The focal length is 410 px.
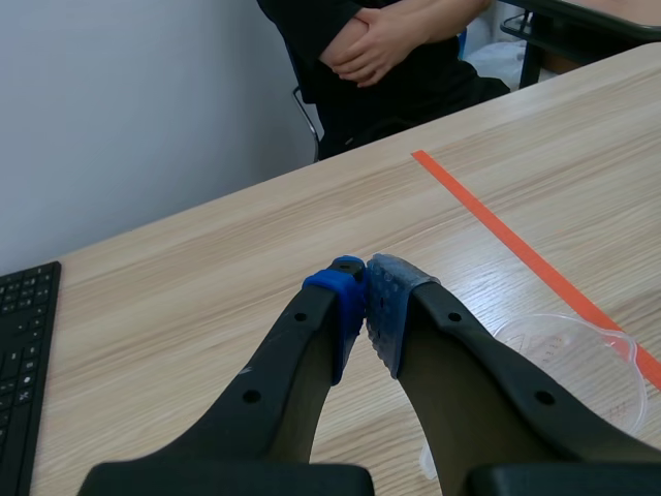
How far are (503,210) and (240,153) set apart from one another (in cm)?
70.5

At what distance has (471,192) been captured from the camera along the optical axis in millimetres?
520

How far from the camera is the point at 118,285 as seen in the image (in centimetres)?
50.5

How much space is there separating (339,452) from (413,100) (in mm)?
779

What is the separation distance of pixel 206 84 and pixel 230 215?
0.447 m

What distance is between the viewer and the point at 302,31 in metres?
0.827

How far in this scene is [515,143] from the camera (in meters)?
0.579

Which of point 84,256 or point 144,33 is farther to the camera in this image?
point 144,33

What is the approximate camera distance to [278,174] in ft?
3.784

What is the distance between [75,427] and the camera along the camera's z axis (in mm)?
380

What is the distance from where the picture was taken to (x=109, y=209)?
2.348 feet

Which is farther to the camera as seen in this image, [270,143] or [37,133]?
[270,143]

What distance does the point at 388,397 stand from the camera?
0.354m

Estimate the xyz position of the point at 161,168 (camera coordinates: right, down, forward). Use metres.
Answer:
(-0.343, -0.174, 0.805)

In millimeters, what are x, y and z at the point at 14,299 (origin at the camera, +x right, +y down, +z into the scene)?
(-393, 53, 494)

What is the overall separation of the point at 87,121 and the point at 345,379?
0.596m

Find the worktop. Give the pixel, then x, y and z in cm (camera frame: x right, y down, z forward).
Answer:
(208, 269), at (-15.5, 1.6, 50.0)
